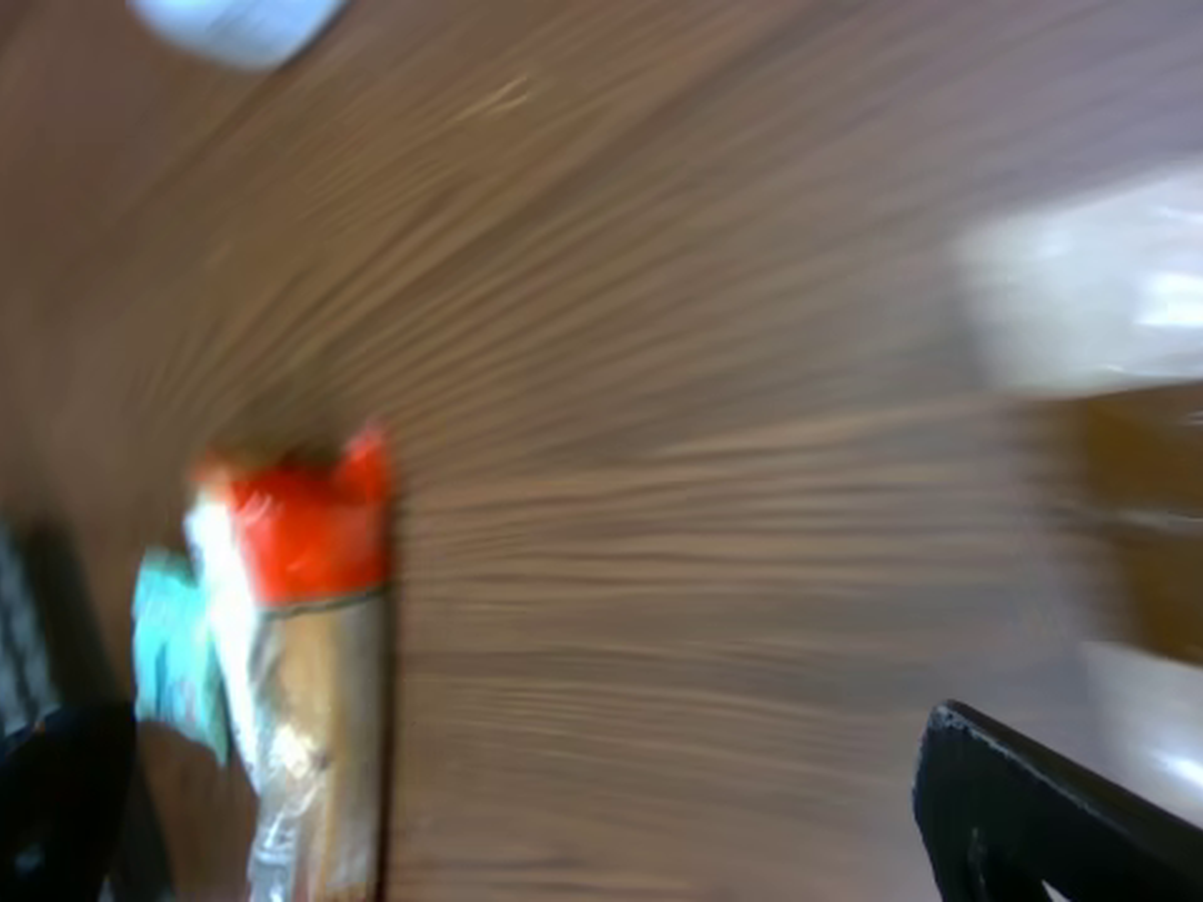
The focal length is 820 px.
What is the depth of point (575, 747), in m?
0.333
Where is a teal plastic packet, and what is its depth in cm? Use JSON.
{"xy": [179, 687], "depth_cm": 50.2}
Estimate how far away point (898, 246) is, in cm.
22.5
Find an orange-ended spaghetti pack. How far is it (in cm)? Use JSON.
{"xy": [289, 517], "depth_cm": 35.6}
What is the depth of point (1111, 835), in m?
0.064
